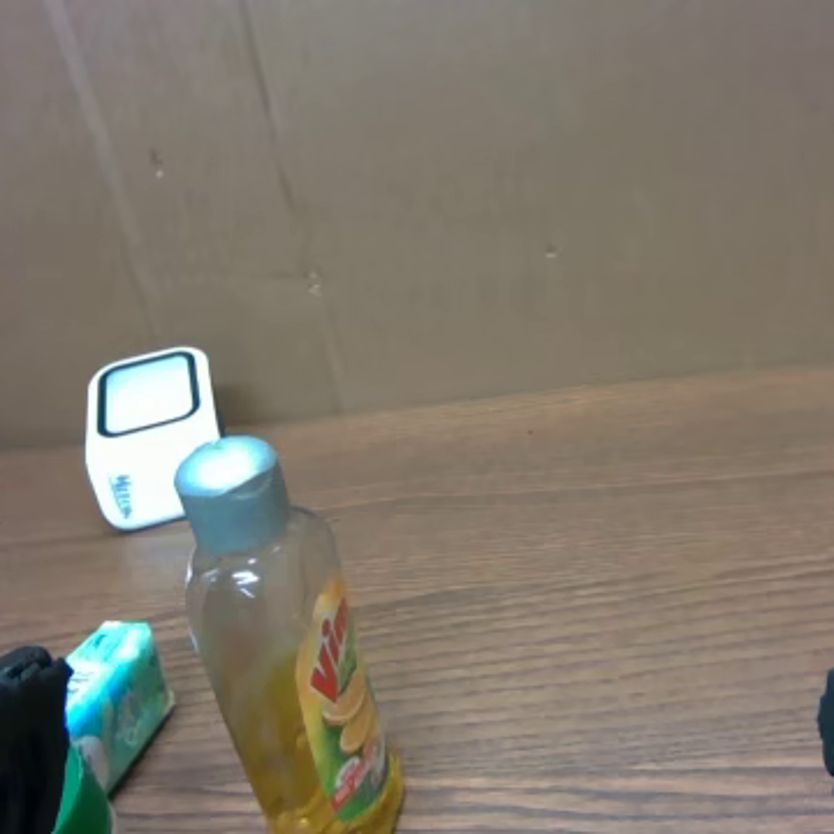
If one sentence says the teal packet at (116, 705) is not left of centre and another says the teal packet at (116, 705) is not right of centre, which sentence is wrong, the first or the second? Format: JSON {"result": "the first"}
Swinging the camera right or left: which one points it more away from the yellow bottle at (267, 589)? Format: JSON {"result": "right"}
If the teal packet at (116, 705) is dragged toward the yellow bottle at (267, 589), which side of the teal packet at (116, 705) trails, right or left? Format: JSON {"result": "left"}
